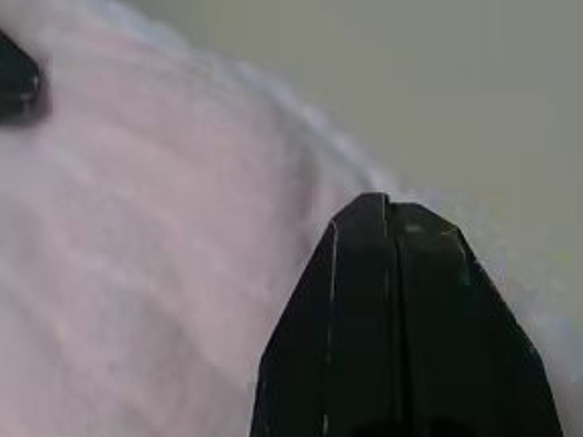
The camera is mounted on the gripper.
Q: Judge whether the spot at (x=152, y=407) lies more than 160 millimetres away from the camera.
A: No.
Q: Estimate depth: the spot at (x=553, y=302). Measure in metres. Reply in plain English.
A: The spot at (x=553, y=302) appears at a camera distance of 0.159 metres.
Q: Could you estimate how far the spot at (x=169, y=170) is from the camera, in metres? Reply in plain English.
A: From the viewpoint of this photo, the spot at (x=169, y=170) is 0.147 metres away.
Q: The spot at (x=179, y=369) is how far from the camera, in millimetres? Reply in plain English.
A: The spot at (x=179, y=369) has a depth from the camera of 128 millimetres.
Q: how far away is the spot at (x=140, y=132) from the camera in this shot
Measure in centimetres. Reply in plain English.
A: The z-distance from the camera to the spot at (x=140, y=132) is 15.1 centimetres.
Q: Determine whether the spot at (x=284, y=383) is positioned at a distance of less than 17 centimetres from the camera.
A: Yes.
